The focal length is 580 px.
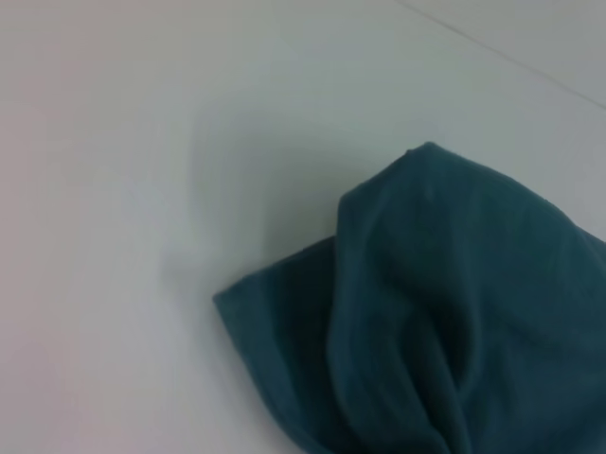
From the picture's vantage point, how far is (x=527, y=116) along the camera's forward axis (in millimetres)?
361

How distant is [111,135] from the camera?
0.205 metres

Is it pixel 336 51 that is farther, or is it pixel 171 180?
pixel 336 51

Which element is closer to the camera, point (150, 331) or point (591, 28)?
point (150, 331)

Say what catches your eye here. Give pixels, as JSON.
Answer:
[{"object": "shirt", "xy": [445, 312]}]

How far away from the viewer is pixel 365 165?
265 mm

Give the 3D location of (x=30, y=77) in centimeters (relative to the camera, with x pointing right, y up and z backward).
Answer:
(-9.1, 5.3, -19.9)

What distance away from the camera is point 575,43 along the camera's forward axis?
453mm

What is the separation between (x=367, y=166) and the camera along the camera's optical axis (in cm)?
26.5

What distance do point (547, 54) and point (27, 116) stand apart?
0.362 metres

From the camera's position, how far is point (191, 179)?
0.213 m

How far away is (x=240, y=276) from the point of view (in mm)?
204

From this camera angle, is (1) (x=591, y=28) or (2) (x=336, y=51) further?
(1) (x=591, y=28)

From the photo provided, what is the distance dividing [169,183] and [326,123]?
3.48 inches

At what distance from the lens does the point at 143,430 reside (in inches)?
6.49

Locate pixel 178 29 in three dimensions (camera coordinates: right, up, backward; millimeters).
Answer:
(-50, 85, -245)

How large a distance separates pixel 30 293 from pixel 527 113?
0.309 m

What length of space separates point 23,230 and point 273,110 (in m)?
0.118
